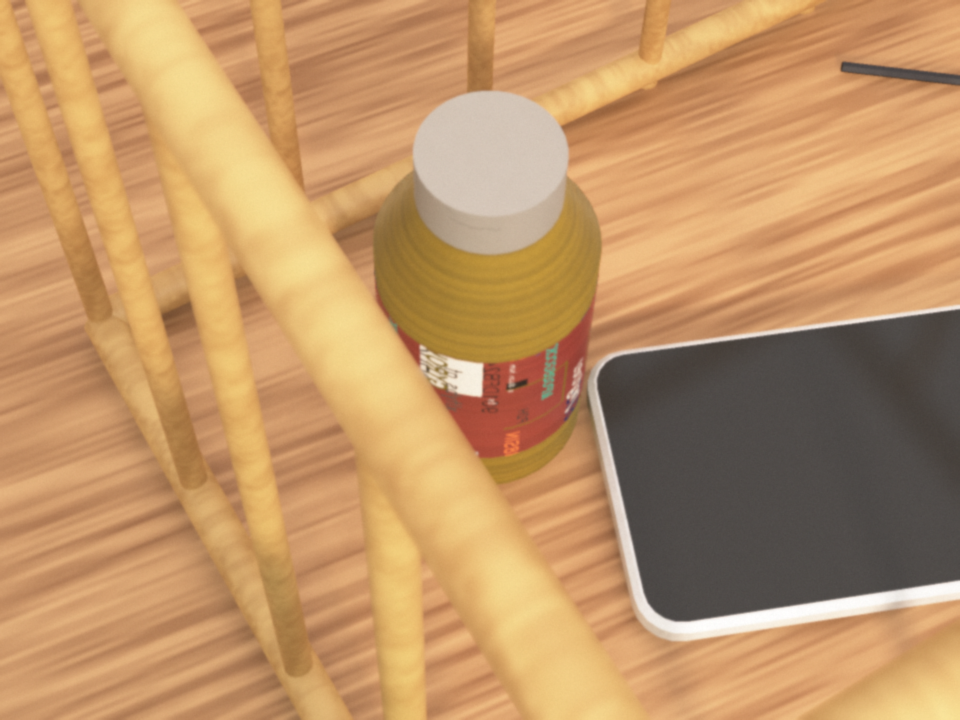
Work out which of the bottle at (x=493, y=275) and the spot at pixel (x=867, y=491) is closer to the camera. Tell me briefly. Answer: The bottle at (x=493, y=275) is in front.
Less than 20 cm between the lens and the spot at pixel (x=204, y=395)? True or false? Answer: False.
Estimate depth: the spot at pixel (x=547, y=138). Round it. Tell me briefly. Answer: Looks like 32 cm.
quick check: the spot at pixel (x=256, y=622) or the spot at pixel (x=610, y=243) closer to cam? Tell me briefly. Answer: The spot at pixel (x=256, y=622) is closer to the camera.
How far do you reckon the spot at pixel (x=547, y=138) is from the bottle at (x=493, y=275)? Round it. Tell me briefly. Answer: approx 3 cm
